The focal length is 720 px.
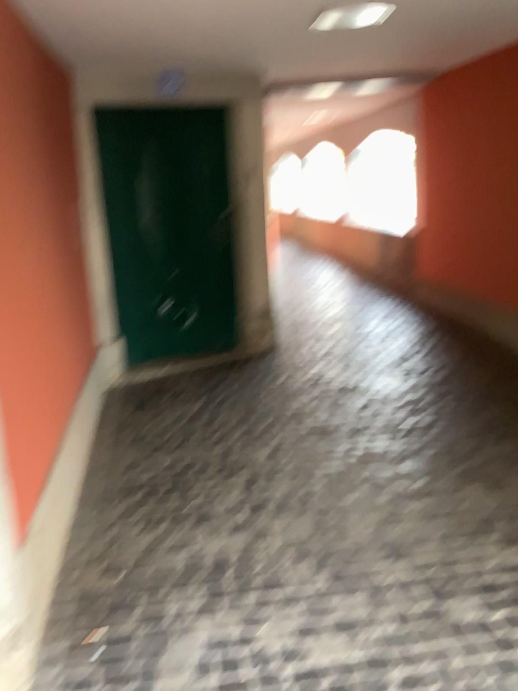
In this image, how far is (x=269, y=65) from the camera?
4.66 metres

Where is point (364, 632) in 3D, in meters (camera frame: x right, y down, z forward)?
(0.33, 0.91, 2.27)

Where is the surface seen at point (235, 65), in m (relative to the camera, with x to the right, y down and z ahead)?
(-0.14, -1.74, 4.52)

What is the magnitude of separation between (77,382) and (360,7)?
2507 millimetres

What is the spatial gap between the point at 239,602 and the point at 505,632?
2.84ft

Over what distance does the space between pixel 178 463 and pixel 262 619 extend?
1409 mm

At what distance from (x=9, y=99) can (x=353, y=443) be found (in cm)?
229

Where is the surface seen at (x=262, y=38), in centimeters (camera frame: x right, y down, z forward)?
(2, -163, 387)

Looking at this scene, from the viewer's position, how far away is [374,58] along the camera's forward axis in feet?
15.7

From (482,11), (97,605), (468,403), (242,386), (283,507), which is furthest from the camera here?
(242,386)

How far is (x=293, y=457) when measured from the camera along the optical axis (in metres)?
3.67

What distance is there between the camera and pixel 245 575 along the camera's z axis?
103 inches

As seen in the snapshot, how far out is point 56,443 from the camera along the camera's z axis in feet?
10.5

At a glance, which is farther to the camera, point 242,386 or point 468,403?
point 242,386

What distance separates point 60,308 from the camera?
370 centimetres

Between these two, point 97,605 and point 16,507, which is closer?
point 16,507

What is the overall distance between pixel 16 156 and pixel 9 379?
0.98 meters

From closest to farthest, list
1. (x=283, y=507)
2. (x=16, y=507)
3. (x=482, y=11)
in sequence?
1. (x=16, y=507)
2. (x=283, y=507)
3. (x=482, y=11)

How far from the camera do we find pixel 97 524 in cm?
308

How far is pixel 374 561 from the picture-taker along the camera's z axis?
105 inches

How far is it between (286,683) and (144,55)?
327cm

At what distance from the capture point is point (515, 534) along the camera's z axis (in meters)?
2.78
